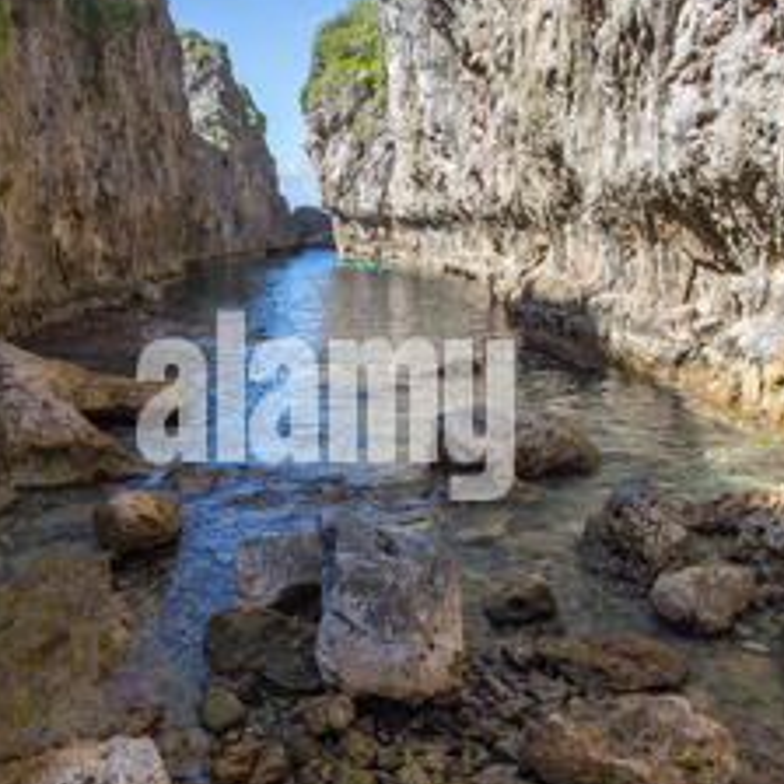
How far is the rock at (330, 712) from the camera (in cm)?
434.4
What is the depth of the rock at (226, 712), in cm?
450.0
